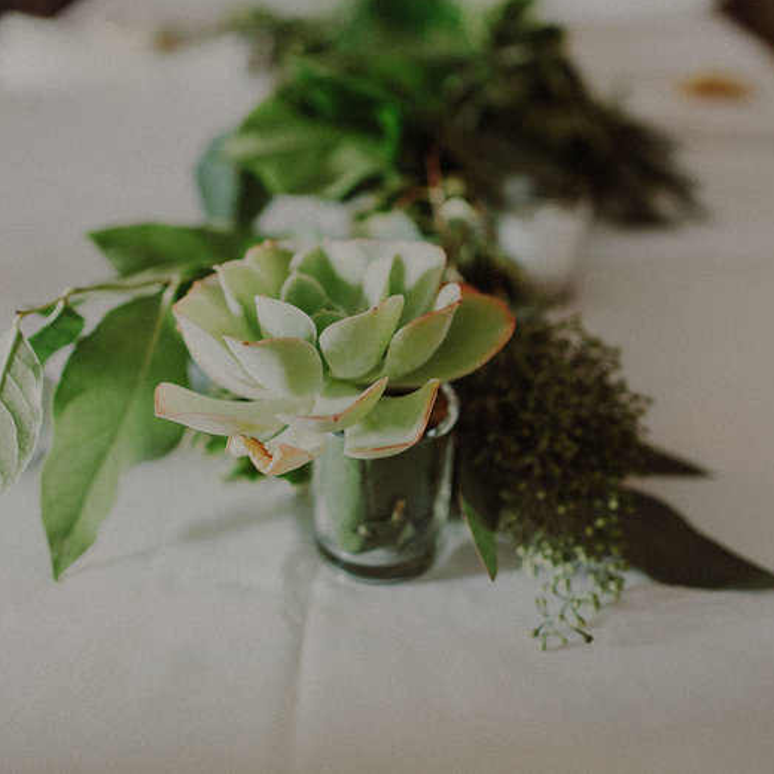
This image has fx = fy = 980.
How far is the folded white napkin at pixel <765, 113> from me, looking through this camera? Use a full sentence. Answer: In this image, the depth of the folded white napkin at pixel <765, 113> is roughly 75.8 centimetres.
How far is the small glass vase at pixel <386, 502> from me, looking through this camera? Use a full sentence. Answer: In this image, the depth of the small glass vase at pixel <386, 502> is roughly 34.0 centimetres.
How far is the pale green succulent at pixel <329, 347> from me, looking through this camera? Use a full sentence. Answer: In this image, the depth of the pale green succulent at pixel <329, 347> is roughly 29.3 centimetres.
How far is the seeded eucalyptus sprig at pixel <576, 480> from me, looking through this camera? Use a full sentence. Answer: In this image, the depth of the seeded eucalyptus sprig at pixel <576, 480> is roughly 34.8 centimetres.
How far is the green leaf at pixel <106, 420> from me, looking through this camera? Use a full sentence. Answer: In this image, the depth of the green leaf at pixel <106, 420> is roughly 34.2 centimetres.
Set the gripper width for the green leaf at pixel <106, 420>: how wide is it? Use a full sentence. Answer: The estimated width of the green leaf at pixel <106, 420> is 4.5 centimetres.
